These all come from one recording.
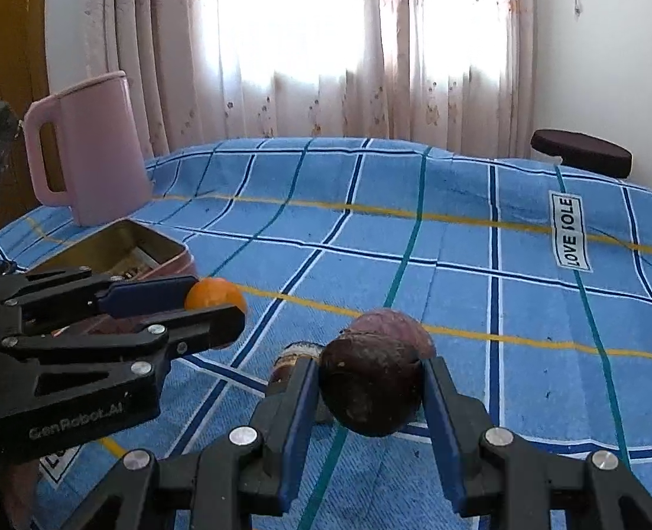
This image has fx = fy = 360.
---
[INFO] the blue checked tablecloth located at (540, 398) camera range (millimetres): 161
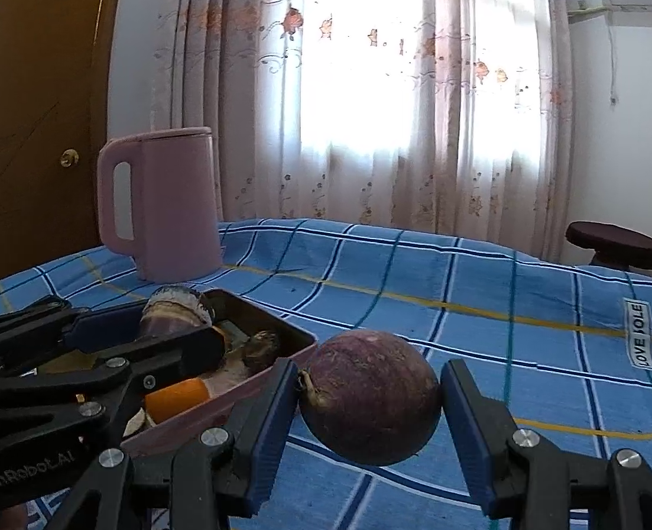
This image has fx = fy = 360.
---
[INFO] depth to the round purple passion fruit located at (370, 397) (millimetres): 100
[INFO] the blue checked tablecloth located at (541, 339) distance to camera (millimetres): 311
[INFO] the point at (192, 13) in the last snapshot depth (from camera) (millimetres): 853
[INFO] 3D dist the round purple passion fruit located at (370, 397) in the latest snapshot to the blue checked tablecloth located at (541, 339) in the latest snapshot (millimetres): 294
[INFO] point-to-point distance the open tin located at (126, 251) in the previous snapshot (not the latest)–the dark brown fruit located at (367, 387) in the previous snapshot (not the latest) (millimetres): 333
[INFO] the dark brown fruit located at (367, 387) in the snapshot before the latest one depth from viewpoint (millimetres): 110
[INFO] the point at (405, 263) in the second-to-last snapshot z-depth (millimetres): 296
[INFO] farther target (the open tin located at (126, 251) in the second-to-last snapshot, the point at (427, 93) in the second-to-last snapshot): point at (427, 93) in the second-to-last snapshot
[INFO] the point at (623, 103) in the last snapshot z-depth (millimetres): 1588
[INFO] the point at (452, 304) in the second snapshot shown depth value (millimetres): 384
